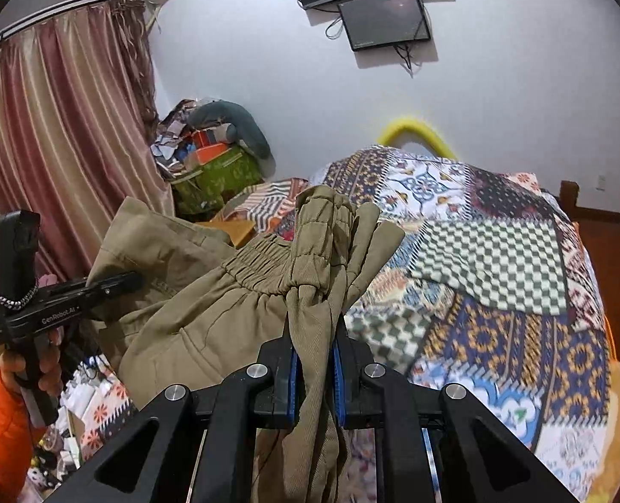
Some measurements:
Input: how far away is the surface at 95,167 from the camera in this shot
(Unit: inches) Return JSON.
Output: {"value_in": 46.6}
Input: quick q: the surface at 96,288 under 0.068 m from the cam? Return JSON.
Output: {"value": false}
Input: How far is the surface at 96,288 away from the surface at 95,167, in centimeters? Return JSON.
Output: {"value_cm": 164.5}
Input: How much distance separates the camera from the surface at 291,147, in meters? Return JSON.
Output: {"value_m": 1.575}
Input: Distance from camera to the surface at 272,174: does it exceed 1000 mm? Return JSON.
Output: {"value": true}
